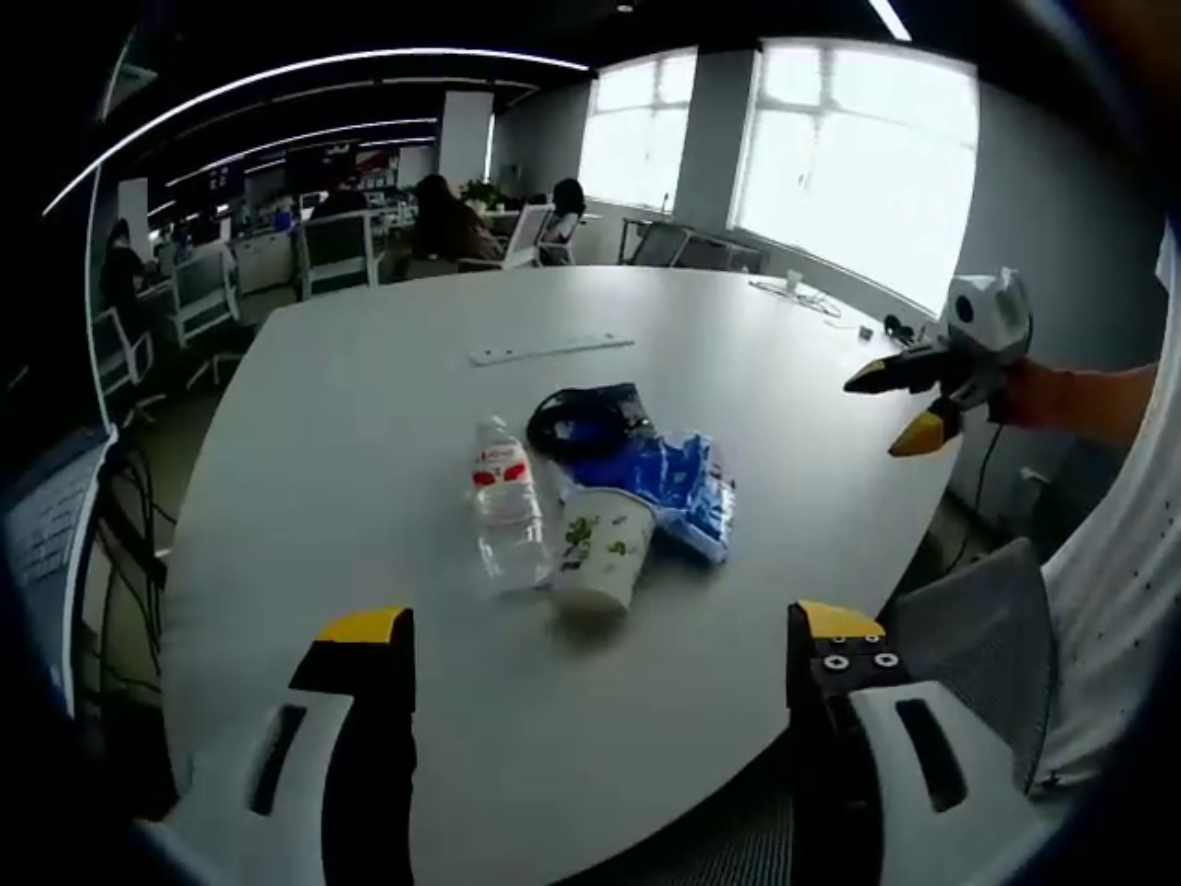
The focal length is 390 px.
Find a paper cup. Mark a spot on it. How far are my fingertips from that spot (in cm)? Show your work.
Where the fingertips would meet: pixel (593, 591), depth ≈ 12.4 cm
Paper cup: pixel (609, 526), depth ≈ 26.7 cm
Ahead = object depth - fingertip depth = 26.7 - 12.4 = 14.3 cm
Right of the fingertips ≈ 0.9 cm
Down from the fingertips ≈ 0.9 cm
Distance = sqrt(ahead^2 + right^2 + down^2) = sqrt(14.3^2 + 0.9^2 + 0.9^2) = 14.4 cm
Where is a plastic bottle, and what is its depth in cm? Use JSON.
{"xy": [513, 552], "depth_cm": 26.5}
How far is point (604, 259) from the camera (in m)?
3.629
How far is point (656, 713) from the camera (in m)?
0.212
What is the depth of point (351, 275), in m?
1.836
